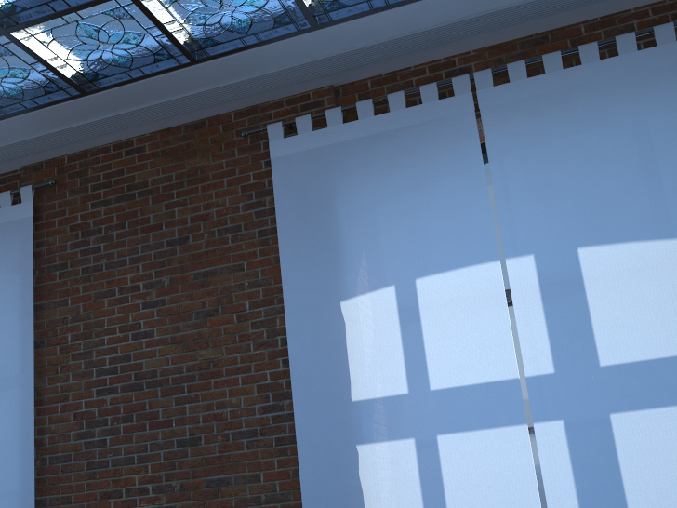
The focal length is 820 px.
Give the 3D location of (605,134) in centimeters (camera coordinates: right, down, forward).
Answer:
(149, -67, 471)

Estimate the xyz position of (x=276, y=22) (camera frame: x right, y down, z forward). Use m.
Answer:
(-0.35, -1.31, 4.70)

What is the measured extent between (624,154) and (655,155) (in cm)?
16

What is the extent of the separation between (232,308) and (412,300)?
1.17m

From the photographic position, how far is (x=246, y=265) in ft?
17.2

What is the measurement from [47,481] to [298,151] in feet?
8.85

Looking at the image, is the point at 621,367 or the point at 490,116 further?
the point at 490,116

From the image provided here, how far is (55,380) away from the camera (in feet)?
17.9

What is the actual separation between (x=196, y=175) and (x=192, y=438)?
175 centimetres

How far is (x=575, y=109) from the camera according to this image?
480 cm

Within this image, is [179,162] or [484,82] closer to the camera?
[484,82]

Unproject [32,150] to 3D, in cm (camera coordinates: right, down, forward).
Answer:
(-216, -73, 576)

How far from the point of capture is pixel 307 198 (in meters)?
5.16

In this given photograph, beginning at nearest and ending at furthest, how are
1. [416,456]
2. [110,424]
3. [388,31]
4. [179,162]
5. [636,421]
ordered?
[636,421] → [416,456] → [388,31] → [110,424] → [179,162]

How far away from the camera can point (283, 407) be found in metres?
4.92

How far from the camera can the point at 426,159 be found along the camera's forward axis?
4988 millimetres

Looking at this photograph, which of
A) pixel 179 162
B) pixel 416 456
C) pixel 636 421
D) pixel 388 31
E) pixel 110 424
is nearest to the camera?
pixel 636 421

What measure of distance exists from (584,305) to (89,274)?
3222 millimetres

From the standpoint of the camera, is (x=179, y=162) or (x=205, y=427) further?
(x=179, y=162)

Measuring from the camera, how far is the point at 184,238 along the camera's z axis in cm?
543

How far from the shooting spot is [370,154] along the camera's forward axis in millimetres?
5105

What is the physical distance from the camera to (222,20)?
461 cm

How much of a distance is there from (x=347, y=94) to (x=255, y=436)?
225cm
